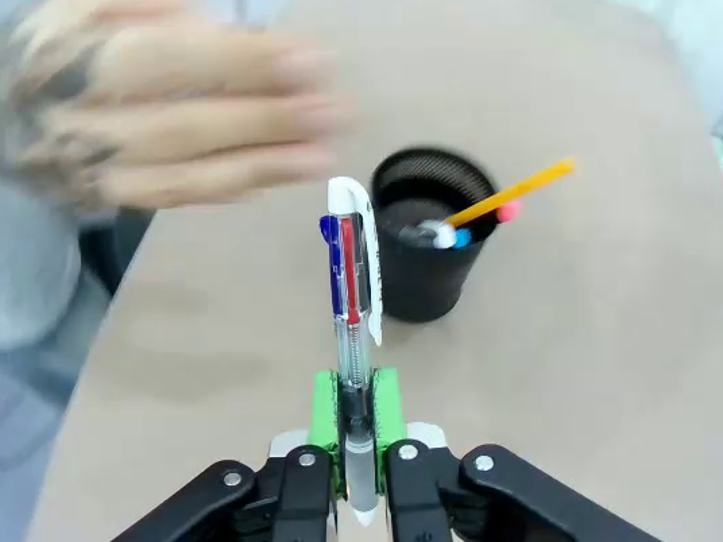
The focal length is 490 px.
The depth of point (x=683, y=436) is 31.8 cm.
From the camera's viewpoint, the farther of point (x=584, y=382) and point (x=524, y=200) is point (x=524, y=200).
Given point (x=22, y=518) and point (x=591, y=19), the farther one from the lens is point (x=22, y=518).
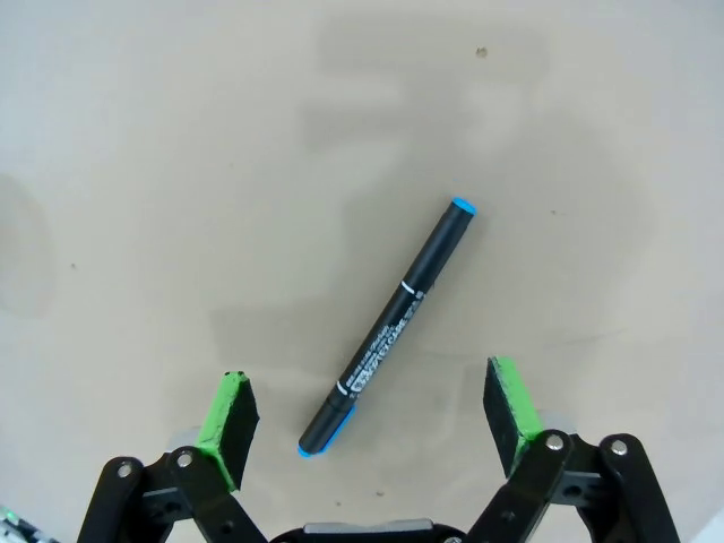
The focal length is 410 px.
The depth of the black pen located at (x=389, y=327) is 14.8 cm.
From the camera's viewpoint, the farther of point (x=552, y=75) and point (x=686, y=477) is point (x=686, y=477).
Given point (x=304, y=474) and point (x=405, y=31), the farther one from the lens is point (x=304, y=474).
